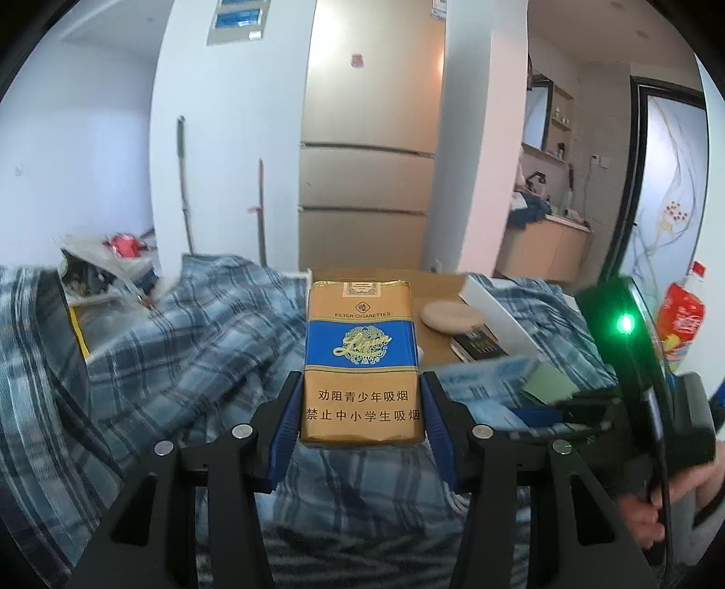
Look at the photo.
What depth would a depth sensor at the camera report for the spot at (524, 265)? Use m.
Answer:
1.40 metres
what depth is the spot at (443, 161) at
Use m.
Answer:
1.37 metres
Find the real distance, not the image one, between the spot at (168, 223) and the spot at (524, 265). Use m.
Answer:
2.11 metres
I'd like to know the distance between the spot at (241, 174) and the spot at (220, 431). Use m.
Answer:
1.49 metres
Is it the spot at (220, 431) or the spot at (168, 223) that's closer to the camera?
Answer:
The spot at (220, 431)
